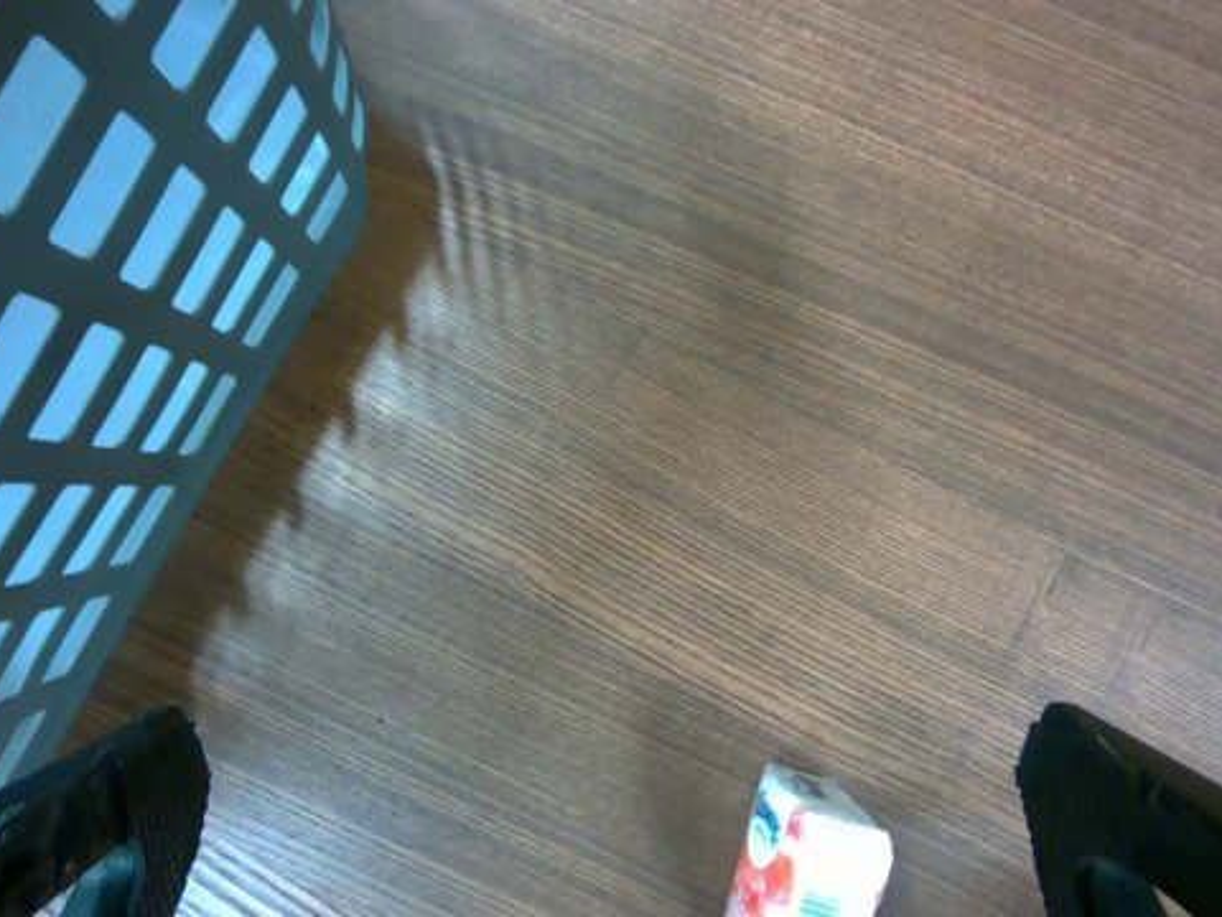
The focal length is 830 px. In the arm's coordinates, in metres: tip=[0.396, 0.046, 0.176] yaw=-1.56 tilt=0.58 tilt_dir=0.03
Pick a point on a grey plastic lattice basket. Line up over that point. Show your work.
Grey plastic lattice basket: at (87, 194)
Where the gripper would land: (619, 630)
Error right in the image: about -0.094 m
Error up in the image: about 0.085 m
Image right, in the arm's axes = (cos(yaw), sin(yaw)) = (cos(-1.56), sin(-1.56)) = (0.011, -1.000)
Image up, in the arm's axes = (-sin(yaw), cos(yaw)) = (1.000, 0.011)
Move = error right * image right + error up * image up = -0.094 * (0.011, -1.000) + 0.085 * (1.000, 0.011) = (0.084, 0.095) m
Goal = tip + move = (0.396, 0.046) + (0.084, 0.095) = (0.480, 0.141) m
Length of the move = sqrt(0.084^2 + 0.095^2) = 0.127 m
Lined up before moving (within 0.02 m)? 0.127 >= 0.02, so no
